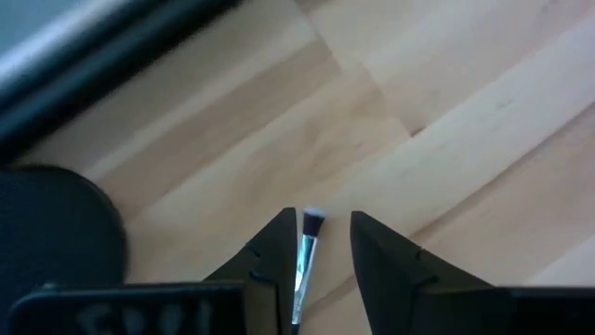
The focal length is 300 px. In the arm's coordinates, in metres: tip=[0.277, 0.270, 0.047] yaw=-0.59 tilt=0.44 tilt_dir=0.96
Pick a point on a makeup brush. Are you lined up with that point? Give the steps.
Makeup brush: pixel (309, 244)
Spot straight below the gripper: (322, 217)
Gap right in the picture ~ -0.006 m
Gap up in the picture ~ -0.012 m
Picture right, in the arm's axes = (cos(yaw), sin(yaw)) = (cos(-0.59), sin(-0.59)) = (0.831, -0.556)
Picture up, in the arm's axes = (-sin(yaw), cos(yaw)) = (0.556, 0.831)
Move = gap right * picture right + gap up * picture up = -0.006 * (0.831, -0.556) + (-0.012) * (0.556, 0.831) = (-0.012, -0.007) m
Goal = tip + move = (0.277, 0.270) + (-0.012, -0.007) = (0.265, 0.263) m
Length of the move = sqrt((-0.012)**2 + (-0.007)**2) = 0.014 m
Lined up (within 0.02 m)? 0.014 < 0.02, so yes
